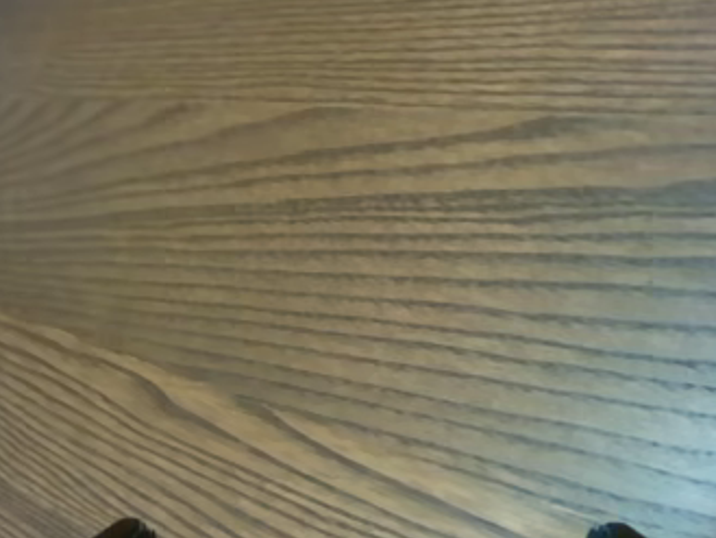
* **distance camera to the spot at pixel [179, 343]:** 29 cm
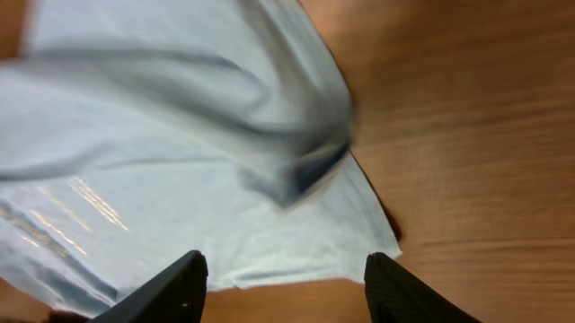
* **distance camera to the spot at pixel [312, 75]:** 16 cm
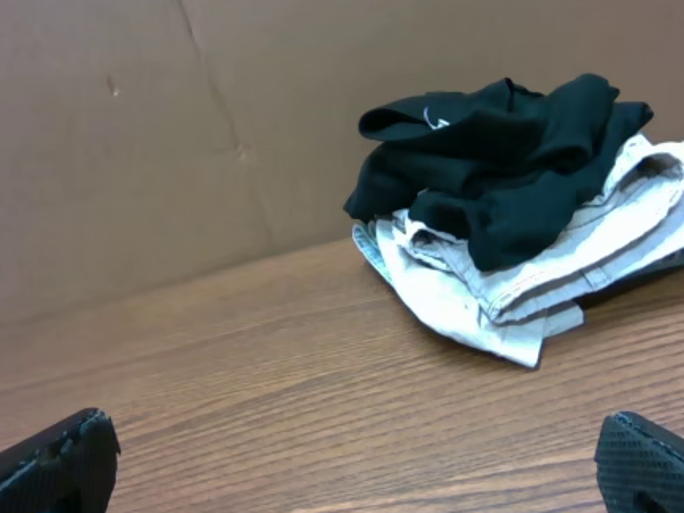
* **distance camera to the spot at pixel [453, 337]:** 37 cm
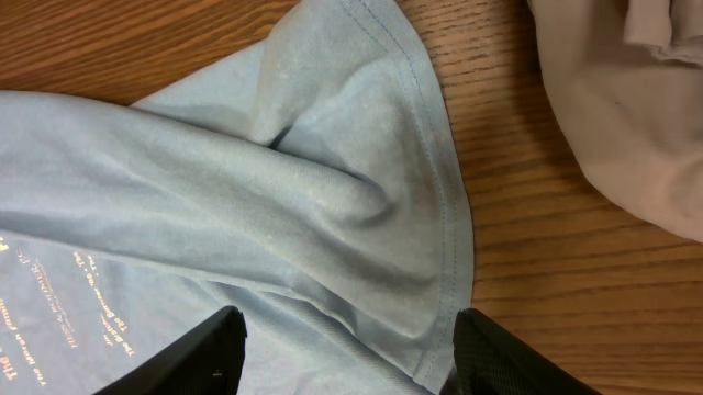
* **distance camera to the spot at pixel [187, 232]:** 22 cm
